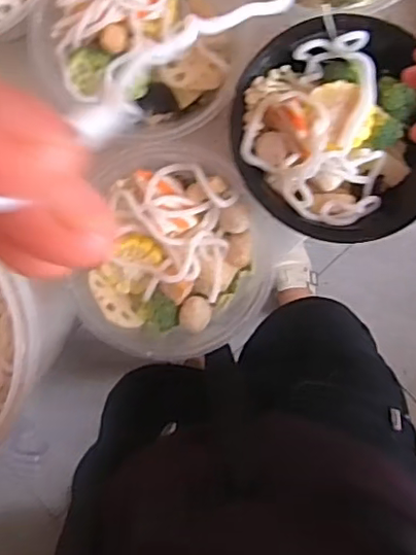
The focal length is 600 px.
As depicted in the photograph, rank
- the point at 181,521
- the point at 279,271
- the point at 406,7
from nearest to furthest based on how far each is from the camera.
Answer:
the point at 181,521 < the point at 406,7 < the point at 279,271

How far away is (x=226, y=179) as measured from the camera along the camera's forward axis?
464 mm

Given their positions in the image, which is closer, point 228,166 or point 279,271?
point 228,166

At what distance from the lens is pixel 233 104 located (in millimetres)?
436

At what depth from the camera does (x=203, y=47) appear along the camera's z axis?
1.498 feet

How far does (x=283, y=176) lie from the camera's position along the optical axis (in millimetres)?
454

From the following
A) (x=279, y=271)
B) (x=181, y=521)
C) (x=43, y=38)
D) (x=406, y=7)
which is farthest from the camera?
(x=279, y=271)

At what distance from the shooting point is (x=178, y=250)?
468mm

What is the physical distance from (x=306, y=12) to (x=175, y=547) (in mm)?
365

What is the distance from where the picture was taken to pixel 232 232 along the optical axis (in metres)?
0.473

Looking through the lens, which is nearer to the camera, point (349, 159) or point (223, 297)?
point (349, 159)

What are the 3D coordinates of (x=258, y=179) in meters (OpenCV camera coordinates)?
(0.039, -0.076, 0.456)

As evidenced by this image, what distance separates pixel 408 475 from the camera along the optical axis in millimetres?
483

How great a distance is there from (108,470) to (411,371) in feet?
3.602

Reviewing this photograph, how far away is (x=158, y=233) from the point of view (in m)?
0.458

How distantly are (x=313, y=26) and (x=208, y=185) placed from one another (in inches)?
5.65

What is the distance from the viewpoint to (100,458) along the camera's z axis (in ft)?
1.686

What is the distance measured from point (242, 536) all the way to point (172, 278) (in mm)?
180

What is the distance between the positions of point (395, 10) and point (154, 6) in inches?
8.54

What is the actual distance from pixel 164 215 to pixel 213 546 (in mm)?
221

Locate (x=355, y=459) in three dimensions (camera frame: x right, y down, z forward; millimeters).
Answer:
(109, 132, 465)

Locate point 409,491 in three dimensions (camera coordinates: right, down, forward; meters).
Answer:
(0.149, 0.156, 0.468)

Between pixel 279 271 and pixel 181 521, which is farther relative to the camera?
pixel 279 271
